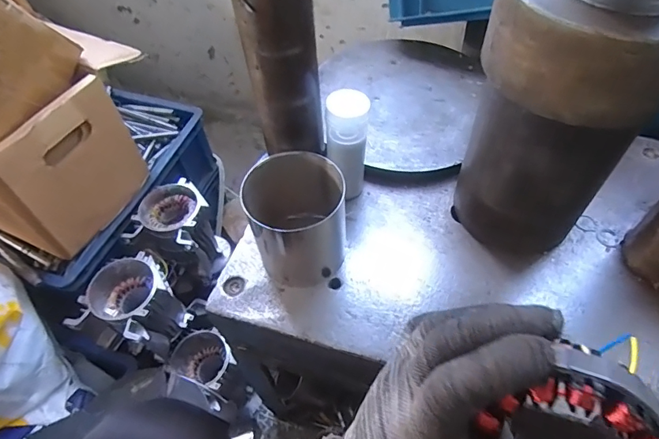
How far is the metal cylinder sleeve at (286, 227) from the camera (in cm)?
42.5
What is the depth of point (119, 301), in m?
0.62
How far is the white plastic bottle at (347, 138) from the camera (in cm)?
45.8
